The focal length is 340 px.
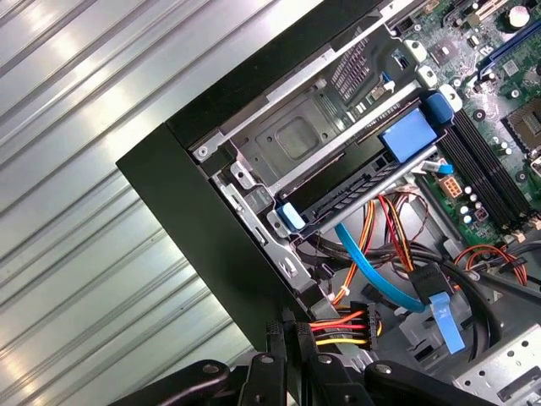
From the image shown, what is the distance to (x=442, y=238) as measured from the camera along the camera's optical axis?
1.146 ft

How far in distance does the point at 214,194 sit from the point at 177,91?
21.8 cm

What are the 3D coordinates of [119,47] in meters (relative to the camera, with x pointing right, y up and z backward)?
(-0.160, 0.170, -0.352)

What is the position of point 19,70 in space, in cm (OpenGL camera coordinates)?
(-26.8, 14.6, -35.3)

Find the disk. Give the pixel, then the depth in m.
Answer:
(355, 190), 0.205 m

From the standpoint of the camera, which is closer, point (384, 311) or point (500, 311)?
point (500, 311)

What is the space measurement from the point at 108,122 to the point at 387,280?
1.126 feet

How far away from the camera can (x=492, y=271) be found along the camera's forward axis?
32.2 centimetres

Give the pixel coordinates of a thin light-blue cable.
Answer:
(376,271)

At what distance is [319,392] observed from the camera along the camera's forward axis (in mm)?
93

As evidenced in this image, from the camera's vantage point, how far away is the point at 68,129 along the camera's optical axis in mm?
358

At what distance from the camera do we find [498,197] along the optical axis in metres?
0.329

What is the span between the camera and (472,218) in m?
0.334

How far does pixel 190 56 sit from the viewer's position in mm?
351

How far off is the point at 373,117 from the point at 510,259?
220mm

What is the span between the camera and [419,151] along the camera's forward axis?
0.201 metres

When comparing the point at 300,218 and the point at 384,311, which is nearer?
the point at 300,218

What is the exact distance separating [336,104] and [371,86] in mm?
91

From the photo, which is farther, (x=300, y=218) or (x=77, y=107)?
(x=77, y=107)
